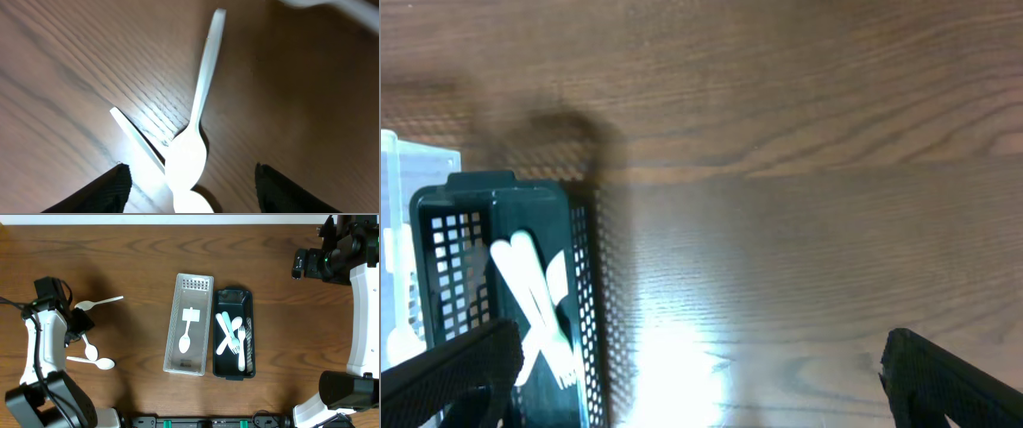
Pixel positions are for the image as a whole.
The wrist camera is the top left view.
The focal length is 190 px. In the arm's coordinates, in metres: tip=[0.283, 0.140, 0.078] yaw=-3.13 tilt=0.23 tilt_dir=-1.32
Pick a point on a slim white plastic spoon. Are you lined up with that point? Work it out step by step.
Slim white plastic spoon: pixel (202, 88)
Going straight down, the gripper lands at: (195, 120)
Gap right in the picture ~ 0.005 m
Gap up in the picture ~ 0.029 m
Picture right, in the arm's axes = (cos(yaw), sin(yaw)) = (cos(-3.13), sin(-3.13)) = (-1.000, -0.012)
Picture up, in the arm's axes = (-sin(yaw), cos(yaw)) = (0.012, -1.000)
Move = gap right * picture right + gap up * picture up = 0.005 * (-1.000, -0.012) + 0.029 * (0.012, -1.000) = (-0.005, -0.029) m
New position = tip + move = (0.283, 0.140) + (-0.005, -0.029) = (0.278, 0.111) m
Length of the move = sqrt((-0.005)**2 + (-0.029)**2) = 0.029 m
Lined up (within 0.02 m)? 0.029 >= 0.02, so no
